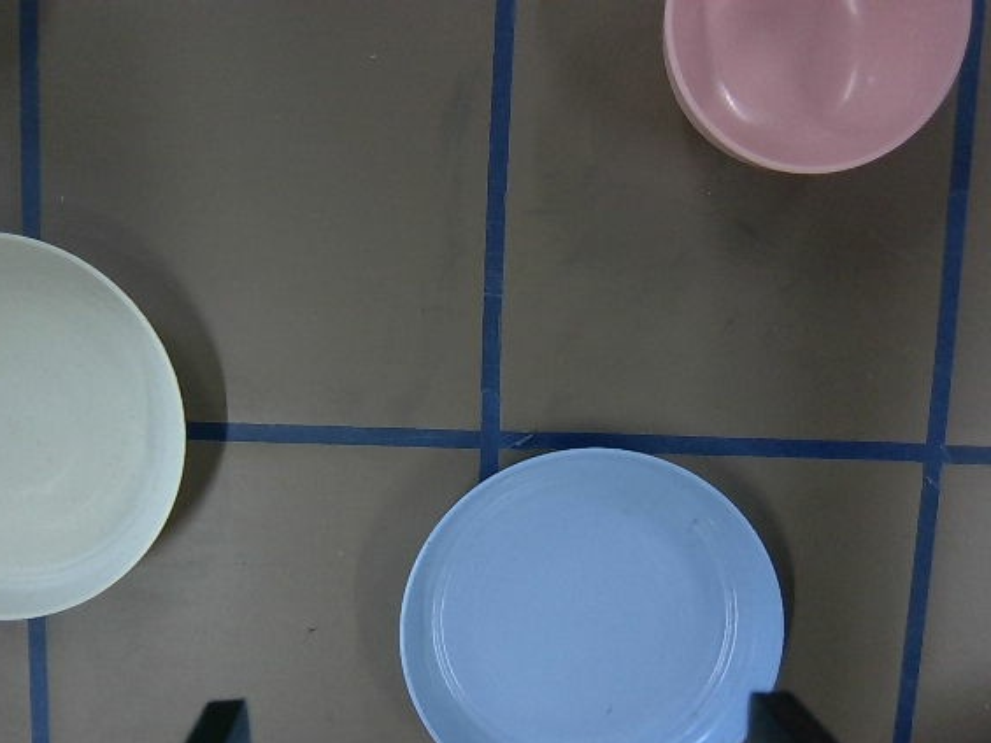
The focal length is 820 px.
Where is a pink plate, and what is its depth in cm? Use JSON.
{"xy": [798, 86], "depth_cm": 40.7}
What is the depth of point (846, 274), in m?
0.427
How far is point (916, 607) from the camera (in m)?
0.446
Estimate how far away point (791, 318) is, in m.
0.430
